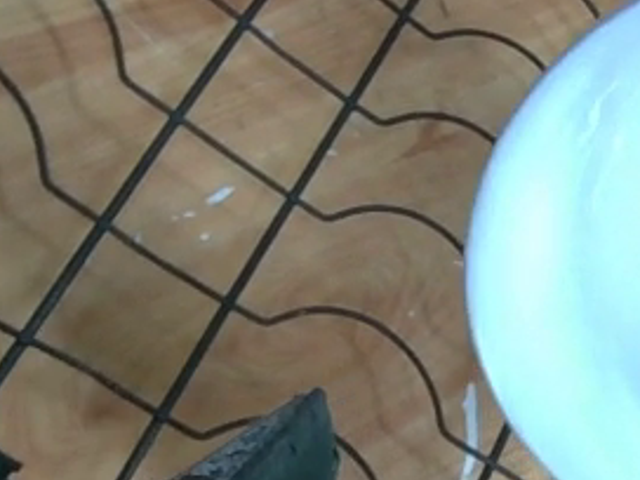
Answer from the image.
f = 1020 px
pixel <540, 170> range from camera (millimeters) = 165
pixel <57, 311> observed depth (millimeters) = 292
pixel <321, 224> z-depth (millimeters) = 322
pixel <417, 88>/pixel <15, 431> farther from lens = pixel <417, 88>
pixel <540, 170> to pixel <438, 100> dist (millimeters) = 185
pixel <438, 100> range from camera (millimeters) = 346
